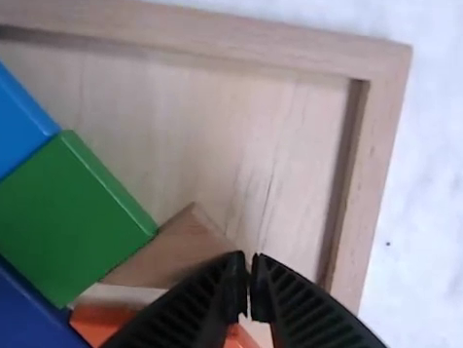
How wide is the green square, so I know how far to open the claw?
Probably around 3.5 centimeters.

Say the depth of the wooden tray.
It's roughly 11.8 centimeters from the lens.

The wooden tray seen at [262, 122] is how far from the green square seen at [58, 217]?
approx 5.8 centimeters

